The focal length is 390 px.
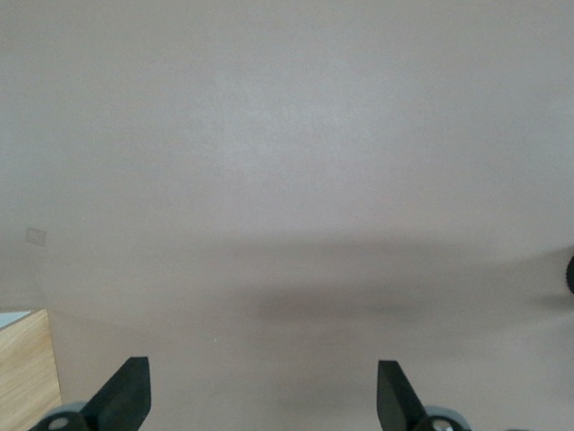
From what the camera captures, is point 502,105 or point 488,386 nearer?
point 502,105

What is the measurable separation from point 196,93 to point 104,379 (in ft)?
1.482

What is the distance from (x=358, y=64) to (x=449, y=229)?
0.259m

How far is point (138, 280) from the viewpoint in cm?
57.2

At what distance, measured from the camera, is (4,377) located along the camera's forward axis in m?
0.500

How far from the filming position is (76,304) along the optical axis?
58.1 centimetres

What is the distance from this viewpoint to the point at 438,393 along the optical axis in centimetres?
57.3

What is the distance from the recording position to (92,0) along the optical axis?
528mm

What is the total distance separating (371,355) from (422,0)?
495 millimetres

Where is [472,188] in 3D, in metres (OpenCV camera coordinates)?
(0.257, -0.038, 0.535)

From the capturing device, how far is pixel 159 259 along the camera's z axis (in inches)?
22.34

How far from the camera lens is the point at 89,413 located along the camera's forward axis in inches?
4.50

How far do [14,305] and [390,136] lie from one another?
609 millimetres

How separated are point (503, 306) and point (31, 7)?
0.778 m

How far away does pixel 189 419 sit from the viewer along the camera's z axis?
59.6 centimetres

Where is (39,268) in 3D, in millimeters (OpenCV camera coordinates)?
(-369, 79, 577)

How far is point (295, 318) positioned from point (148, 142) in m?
0.329

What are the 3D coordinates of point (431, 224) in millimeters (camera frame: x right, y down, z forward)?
(203, 13, 544)

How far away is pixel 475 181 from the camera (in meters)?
0.534

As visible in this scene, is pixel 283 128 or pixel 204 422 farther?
pixel 204 422

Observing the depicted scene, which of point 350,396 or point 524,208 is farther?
point 350,396
